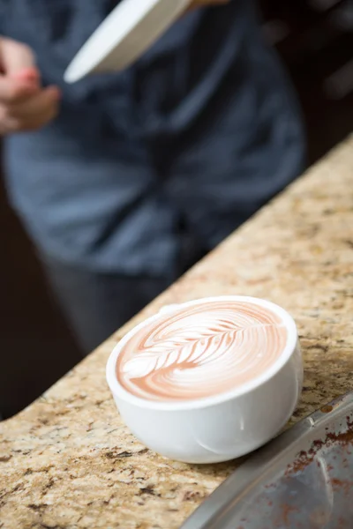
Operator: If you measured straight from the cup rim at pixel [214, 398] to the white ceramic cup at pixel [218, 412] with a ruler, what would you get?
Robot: About 0.8 cm apart.
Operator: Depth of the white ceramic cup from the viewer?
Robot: Somewhere near 62.3 cm.
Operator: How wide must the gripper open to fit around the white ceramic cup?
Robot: 10.1 cm, roughly.
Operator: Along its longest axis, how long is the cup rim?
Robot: I'd put the cup rim at 11.2 cm.
